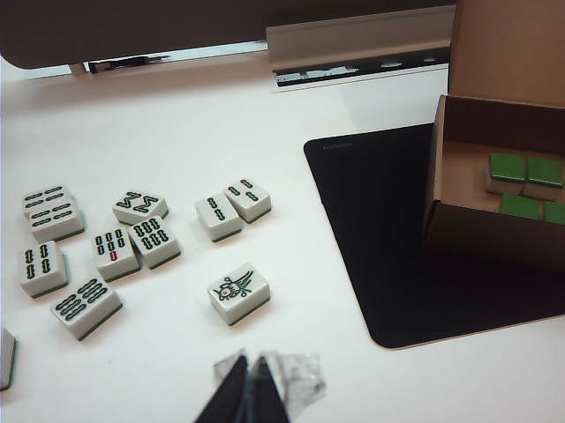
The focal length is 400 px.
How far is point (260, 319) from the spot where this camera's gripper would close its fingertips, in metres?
0.25

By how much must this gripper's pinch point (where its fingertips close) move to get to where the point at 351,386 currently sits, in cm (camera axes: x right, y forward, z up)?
(5.4, 19.7, -8.8)

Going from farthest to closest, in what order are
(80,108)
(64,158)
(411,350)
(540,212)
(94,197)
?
1. (80,108)
2. (64,158)
3. (94,197)
4. (540,212)
5. (411,350)

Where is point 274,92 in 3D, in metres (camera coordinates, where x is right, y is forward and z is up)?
(-0.023, 0.612, 0.183)

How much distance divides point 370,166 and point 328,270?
0.16 m

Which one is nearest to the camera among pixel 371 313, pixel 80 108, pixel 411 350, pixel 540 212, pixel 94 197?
pixel 411 350

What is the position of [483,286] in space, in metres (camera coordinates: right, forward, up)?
(0.166, 0.346, -0.064)

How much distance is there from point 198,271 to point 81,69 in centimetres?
50.7

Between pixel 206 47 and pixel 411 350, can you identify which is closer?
pixel 411 350

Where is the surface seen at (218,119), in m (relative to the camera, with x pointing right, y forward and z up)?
(-0.101, 0.564, 0.131)

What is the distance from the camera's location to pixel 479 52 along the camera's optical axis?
46.6cm

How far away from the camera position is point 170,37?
26.26 inches

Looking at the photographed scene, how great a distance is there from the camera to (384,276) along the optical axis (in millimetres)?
358

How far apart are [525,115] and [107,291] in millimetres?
462

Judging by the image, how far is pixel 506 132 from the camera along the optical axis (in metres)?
0.47

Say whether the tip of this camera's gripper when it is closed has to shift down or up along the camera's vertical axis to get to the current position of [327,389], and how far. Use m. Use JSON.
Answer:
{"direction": "down", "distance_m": 0.091}

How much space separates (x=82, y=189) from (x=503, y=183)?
463 mm

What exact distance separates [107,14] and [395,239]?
56.1 centimetres

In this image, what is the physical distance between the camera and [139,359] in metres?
0.31

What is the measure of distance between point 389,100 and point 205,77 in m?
0.30

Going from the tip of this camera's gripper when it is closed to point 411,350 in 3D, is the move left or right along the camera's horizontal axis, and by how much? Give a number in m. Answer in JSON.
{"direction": "right", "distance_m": 0.103}

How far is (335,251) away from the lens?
383 mm

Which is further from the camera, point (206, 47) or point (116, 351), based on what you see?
point (206, 47)

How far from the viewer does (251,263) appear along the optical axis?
1.235ft

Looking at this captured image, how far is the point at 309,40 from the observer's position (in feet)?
2.21

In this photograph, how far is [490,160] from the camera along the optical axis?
0.43 meters

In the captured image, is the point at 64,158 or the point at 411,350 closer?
the point at 411,350
